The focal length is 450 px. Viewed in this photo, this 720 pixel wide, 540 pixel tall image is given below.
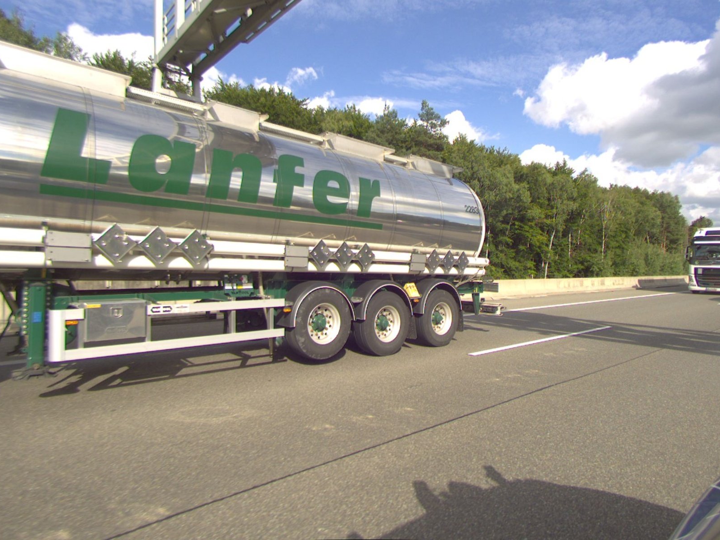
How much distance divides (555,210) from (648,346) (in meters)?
61.9

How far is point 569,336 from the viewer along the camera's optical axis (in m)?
9.42

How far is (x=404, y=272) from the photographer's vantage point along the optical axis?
26.8 feet

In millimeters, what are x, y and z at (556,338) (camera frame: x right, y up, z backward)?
(4055, -1355, -9183)

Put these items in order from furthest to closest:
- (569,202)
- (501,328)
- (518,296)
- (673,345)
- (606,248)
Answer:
(606,248) > (569,202) > (518,296) > (501,328) > (673,345)

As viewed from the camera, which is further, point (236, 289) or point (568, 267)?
point (568, 267)

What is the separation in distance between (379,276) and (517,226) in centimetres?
5722

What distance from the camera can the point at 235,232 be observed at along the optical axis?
5.95 meters

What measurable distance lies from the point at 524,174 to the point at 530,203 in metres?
4.88

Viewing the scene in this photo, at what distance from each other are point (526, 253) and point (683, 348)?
60.3 metres

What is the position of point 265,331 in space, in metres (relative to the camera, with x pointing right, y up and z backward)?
(-1.76, -1.11, -8.40)

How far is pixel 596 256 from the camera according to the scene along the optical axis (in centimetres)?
7528

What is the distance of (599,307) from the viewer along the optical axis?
16299 millimetres

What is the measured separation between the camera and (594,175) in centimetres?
7192

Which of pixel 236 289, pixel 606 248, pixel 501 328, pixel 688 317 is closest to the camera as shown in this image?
pixel 236 289

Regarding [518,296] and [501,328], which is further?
[518,296]

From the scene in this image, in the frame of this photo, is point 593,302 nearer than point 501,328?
No

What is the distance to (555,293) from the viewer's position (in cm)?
2343

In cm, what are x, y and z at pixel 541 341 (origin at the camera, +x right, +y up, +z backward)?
(360, -136, -883)

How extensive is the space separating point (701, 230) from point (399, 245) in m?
28.3

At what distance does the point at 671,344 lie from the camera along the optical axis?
8.57 metres

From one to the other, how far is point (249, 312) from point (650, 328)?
948 centimetres

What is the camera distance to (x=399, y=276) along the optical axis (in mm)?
8587
